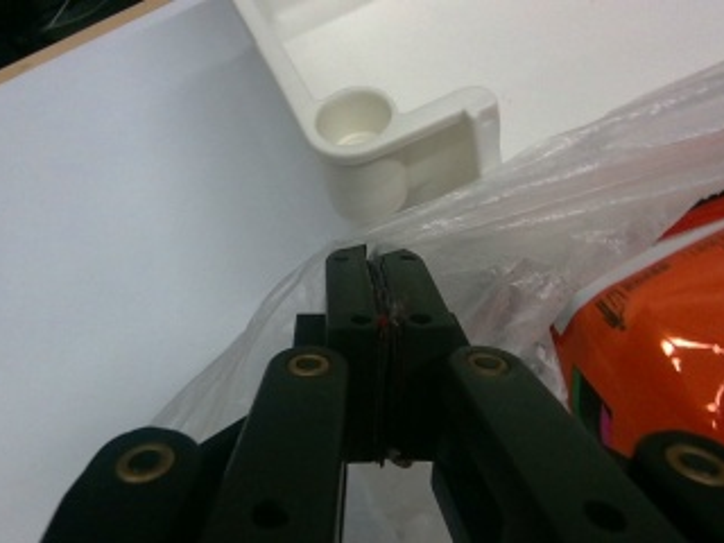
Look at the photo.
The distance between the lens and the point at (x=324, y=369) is 2.8 inches.
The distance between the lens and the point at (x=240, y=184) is 8.1 inches.
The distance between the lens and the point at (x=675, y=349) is 4.1 inches.
